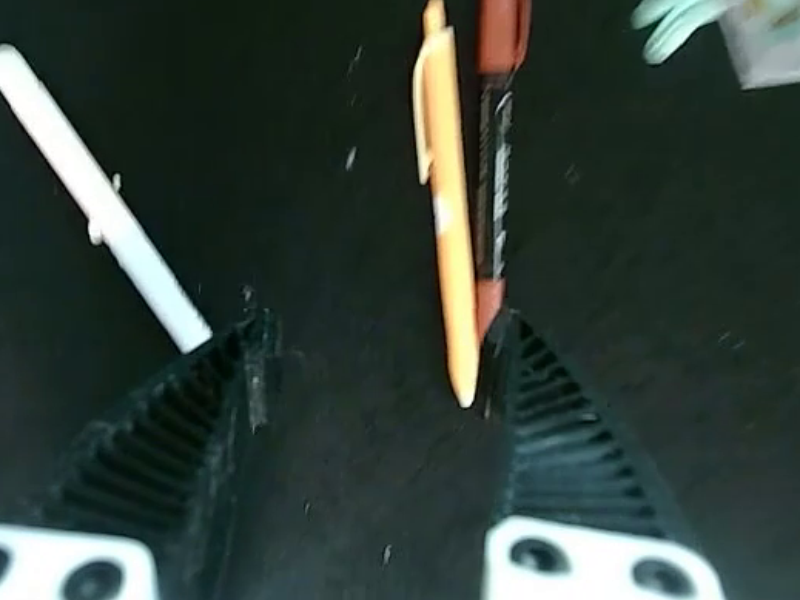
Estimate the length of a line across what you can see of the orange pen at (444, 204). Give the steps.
True size ≈ 15.7 cm
Opposite edges: (428, 4), (461, 407)
Size in pixels = √((461 − 428)² + (407 − 4)²) = 404 px
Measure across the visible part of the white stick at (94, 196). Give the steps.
True size ≈ 1.4 cm
Opposite edges: (80, 207), (111, 186)
Size in pixels = √((111 − 80)² + (207 − 186)²) = 37 px
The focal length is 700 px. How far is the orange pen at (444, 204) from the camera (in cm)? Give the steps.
Depth = focal length × true size / size in pixels = 700 × 15.7 / 404 = 27.2 cm
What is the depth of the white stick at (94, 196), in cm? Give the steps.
Depth = focal length × true size / size in pixels = 700 × 1.4 / 37 = 26.5 cm
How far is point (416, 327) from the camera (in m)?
0.276
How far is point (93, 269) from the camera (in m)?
0.267
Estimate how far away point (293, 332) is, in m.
0.273
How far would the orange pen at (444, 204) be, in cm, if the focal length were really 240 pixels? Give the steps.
Depth = focal length × true size / size in pixels = 240 × 15.7 / 404 = 9.3 cm
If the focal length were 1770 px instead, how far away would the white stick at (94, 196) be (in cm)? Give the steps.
Depth = focal length × true size / size in pixels = 1770 × 1.4 / 37 = 67.0 cm
